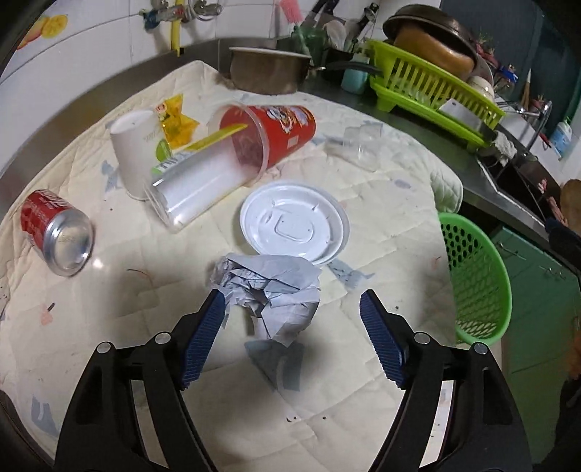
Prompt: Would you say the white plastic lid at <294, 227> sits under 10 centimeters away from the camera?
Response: No

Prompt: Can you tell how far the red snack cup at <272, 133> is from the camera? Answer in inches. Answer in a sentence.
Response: From where the picture was taken, the red snack cup at <272, 133> is about 7.7 inches away.

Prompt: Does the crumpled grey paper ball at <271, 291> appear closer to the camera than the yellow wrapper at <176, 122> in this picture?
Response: Yes

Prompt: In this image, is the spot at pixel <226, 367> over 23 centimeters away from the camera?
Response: No

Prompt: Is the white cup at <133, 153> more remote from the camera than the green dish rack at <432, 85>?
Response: No

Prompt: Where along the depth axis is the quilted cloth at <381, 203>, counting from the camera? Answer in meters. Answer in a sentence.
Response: Measured from the camera, the quilted cloth at <381, 203> is 0.246 meters away.

